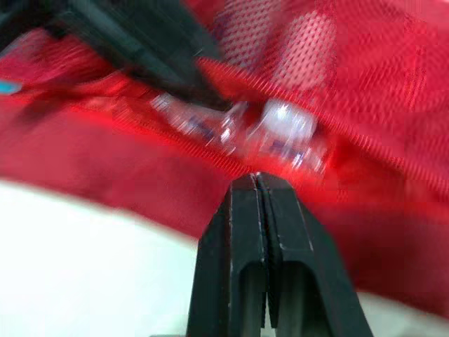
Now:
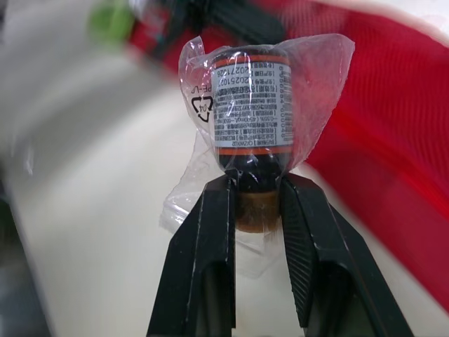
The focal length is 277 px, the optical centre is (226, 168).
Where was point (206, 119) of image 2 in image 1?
moved
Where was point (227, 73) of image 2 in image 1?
moved
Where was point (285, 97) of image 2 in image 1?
moved
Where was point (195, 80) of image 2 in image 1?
moved
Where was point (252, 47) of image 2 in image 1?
moved
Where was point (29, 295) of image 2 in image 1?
out of view
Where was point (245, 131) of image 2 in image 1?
moved
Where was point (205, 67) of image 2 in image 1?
moved
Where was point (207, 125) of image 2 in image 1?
moved
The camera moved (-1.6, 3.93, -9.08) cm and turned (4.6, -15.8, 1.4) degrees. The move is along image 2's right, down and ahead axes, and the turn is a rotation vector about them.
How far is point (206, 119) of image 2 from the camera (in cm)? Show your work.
In image 1: it moved, so can't triangulate
Estimated depth ~ 10.2 cm
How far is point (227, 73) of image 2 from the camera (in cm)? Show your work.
In image 1: it moved, so can't triangulate
Estimated depth ~ 9.3 cm
